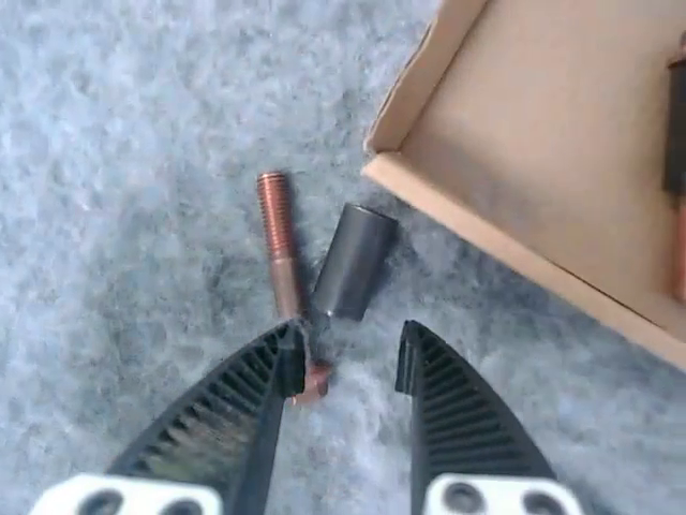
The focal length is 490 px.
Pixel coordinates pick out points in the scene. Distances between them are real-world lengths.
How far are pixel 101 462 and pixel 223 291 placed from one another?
8.9cm

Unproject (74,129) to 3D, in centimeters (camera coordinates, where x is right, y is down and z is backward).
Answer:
(-10.1, -4.7, -18.6)

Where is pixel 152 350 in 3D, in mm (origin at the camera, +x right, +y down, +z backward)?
(-73, 38, -192)

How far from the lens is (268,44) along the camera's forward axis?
0.17 m

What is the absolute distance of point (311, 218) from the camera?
0.17m

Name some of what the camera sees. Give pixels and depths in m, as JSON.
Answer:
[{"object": "loose bolt", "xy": [282, 248], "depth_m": 0.164}]

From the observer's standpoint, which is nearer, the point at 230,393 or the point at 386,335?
the point at 230,393

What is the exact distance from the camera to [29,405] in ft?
0.65

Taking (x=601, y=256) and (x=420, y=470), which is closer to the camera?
(x=420, y=470)

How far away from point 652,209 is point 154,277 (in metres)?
0.17

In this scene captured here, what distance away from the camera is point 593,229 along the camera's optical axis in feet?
0.51

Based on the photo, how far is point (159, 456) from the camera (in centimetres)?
8.2

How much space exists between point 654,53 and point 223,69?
0.14 m

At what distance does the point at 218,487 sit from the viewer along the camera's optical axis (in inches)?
3.04

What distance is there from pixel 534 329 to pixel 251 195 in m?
0.11

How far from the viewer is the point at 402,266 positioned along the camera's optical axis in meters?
0.17

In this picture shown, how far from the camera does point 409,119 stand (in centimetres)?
15.6
